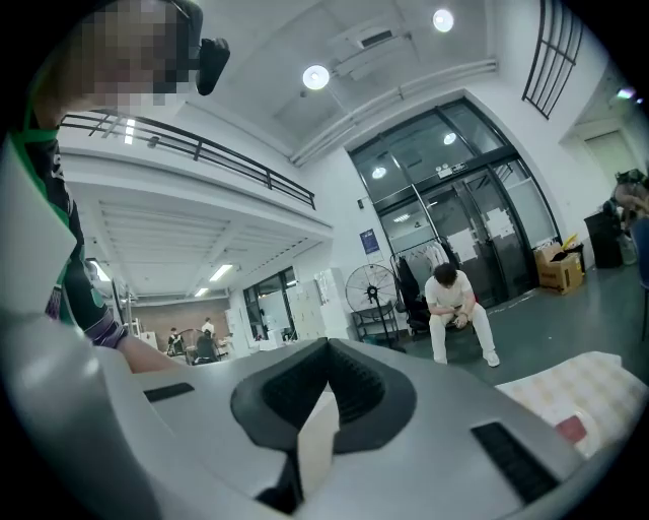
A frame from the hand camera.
The camera is separated from the spot at column 211, row 274 by 11.0 feet.
The camera is separated from the spot at column 372, row 146 by 11.3 feet.
The camera is separated from the spot at column 405, row 200 by 9.7 feet.
The camera is separated from the spot at column 466, row 272 by 7.7 feet.
The camera is separated from the spot at column 431, row 218 by 8.8 feet.
The camera is separated from the spot at column 287, row 307 by 16.0 feet.
The z-distance from the camera to the spot at column 232, row 226 is 7.2 feet.
